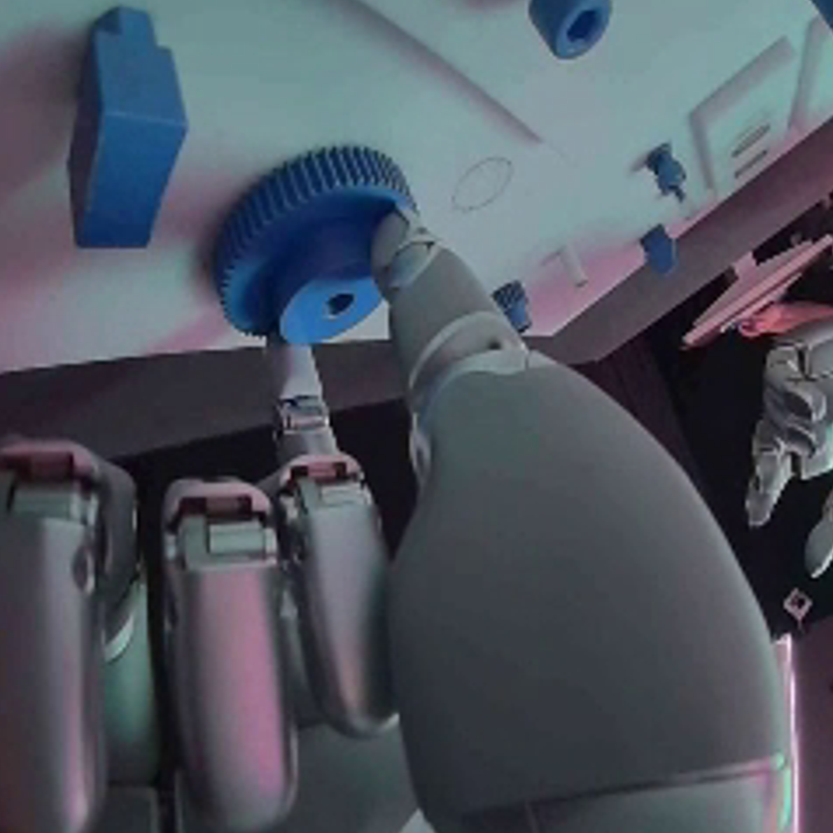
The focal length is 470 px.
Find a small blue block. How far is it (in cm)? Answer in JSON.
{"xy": [131, 120], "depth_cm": 4.8}
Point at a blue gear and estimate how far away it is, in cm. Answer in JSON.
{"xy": [288, 260], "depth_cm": 11.2}
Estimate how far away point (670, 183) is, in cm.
17.9
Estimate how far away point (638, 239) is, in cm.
28.1
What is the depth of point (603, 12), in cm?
6.5
